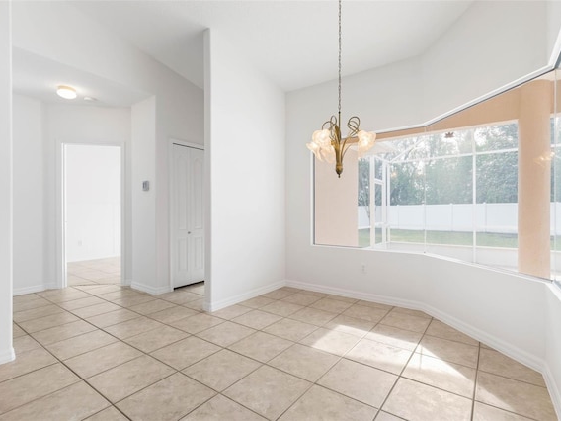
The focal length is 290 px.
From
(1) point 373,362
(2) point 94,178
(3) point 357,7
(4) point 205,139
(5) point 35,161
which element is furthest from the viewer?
(2) point 94,178

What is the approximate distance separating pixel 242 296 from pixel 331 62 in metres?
3.46

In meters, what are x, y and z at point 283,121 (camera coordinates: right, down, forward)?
(0.06, -1.50, 4.79)

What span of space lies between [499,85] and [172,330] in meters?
3.91

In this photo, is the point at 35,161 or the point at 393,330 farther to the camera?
the point at 35,161

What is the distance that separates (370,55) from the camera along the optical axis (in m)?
3.70

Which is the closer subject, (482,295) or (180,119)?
(482,295)

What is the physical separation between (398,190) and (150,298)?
3795mm

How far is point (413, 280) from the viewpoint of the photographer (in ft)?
11.9

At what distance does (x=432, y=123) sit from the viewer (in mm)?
3502

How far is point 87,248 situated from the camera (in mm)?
7328

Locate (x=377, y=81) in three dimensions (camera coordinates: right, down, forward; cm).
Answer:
(134, -178, 394)

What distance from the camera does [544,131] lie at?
2294 millimetres

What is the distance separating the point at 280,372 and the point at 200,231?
323 cm

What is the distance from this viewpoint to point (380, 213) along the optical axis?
4.19 m

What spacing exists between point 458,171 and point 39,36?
4.81m

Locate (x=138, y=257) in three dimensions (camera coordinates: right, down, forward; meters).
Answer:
(-2.23, 0.74, 4.50)

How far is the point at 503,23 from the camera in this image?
2.48 m

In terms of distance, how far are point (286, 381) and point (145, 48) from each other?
443 cm

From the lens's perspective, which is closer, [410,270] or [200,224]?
[410,270]

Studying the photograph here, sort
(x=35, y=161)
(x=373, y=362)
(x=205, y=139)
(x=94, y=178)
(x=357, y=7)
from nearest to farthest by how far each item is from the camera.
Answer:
(x=373, y=362), (x=357, y=7), (x=205, y=139), (x=35, y=161), (x=94, y=178)

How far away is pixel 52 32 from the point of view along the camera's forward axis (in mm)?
3178

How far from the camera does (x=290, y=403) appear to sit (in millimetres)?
1843
